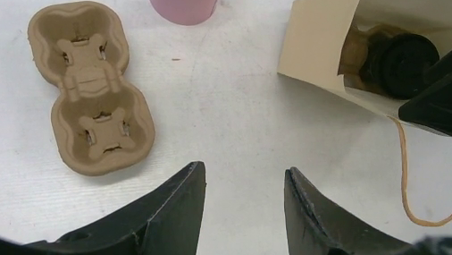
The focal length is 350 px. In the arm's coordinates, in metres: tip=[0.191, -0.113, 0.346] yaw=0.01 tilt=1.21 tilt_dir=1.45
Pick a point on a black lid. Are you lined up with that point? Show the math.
Black lid: at (407, 63)
Going straight down, the gripper lands at: (171, 218)
Gap right in the image ≈ 0.293 m
Gap up in the image ≈ 0.209 m
Image right, in the arm's axes = (cos(yaw), sin(yaw)) = (cos(0.01), sin(0.01)) = (1.000, 0.010)
Image up, in the arm's axes = (-sin(yaw), cos(yaw)) = (-0.010, 1.000)
Move = gap right × image right + gap up × image up = 0.293 × (1.000, 0.010) + 0.209 × (-0.010, 1.000) = (0.291, 0.212) m
Target = tip + move = (0.191, -0.113) + (0.291, 0.212) = (0.482, 0.099) m
Length of the move = √(0.291² + 0.212²) = 0.360 m
Lined up (within 0.02 m)? 0.360 ≥ 0.02, so no
